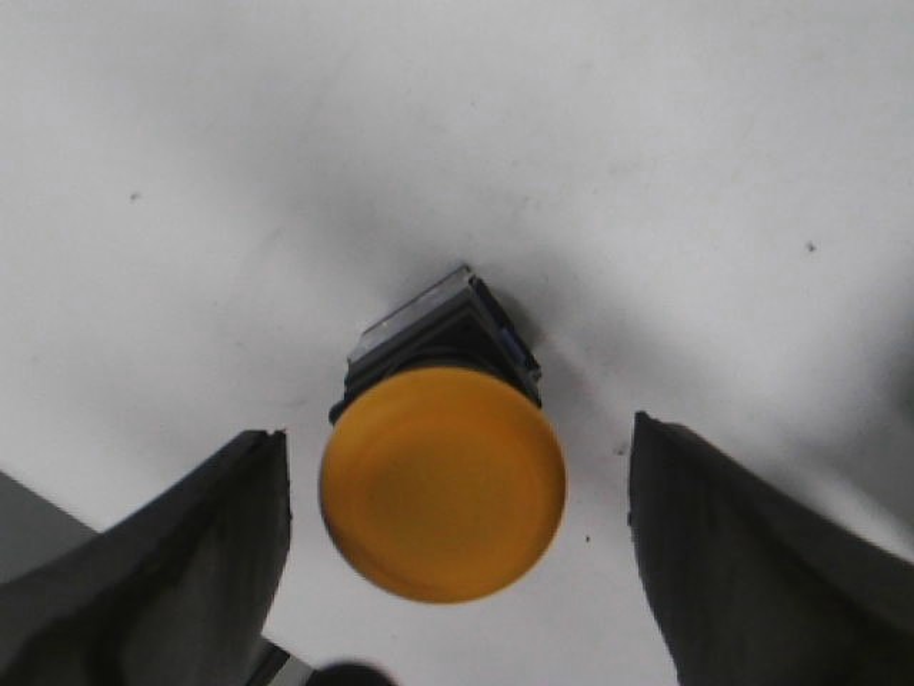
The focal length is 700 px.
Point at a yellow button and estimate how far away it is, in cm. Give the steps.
Pixel: (443, 472)
Edges: (320, 485), (564, 485)
Apparent size = 564 - 320 = 244 px
Actual size: about 3.8 cm
Distance from the camera = focal length * actual size / apparent size = 700 * 3.8 / 244 = 10.9 cm
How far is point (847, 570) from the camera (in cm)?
7.3
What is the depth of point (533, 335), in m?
0.182
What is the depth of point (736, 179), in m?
0.173
